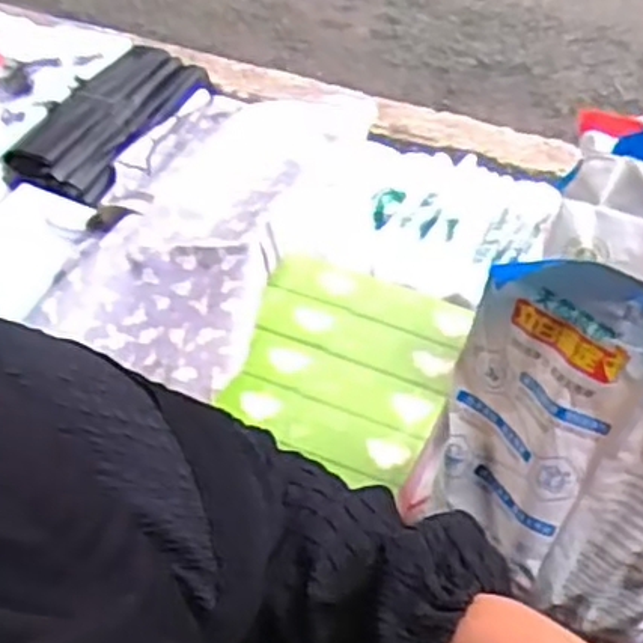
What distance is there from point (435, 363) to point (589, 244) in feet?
0.750

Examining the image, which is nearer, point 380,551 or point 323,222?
point 380,551

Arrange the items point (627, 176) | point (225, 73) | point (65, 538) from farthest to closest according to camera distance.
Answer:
point (225, 73) → point (627, 176) → point (65, 538)

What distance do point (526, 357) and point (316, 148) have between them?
0.539 meters

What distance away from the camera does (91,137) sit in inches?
51.47

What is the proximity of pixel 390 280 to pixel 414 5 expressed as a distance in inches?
59.11

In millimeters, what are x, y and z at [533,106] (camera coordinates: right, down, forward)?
(507, -514, 2314)

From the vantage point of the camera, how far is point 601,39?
244.6cm

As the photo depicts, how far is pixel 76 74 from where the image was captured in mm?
1393

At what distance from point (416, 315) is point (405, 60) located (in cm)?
139.0

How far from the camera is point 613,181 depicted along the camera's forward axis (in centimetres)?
89.2

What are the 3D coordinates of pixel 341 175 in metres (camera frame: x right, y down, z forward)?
(0.025, -0.189, 1.250)

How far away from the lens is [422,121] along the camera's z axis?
7.386 ft

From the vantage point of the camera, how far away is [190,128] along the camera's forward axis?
4.305ft

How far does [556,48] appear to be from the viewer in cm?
238.3

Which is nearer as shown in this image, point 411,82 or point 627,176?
point 627,176

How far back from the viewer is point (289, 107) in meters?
1.316

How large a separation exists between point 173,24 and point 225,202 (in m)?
1.413

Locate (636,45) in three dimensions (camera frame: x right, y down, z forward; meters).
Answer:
(0.816, -0.713, 2.521)

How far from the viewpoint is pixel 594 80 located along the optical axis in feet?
7.915

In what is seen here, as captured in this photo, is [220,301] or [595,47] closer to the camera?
[220,301]

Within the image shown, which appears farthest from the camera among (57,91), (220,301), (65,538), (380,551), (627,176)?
(57,91)

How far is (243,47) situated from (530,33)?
71.3 cm
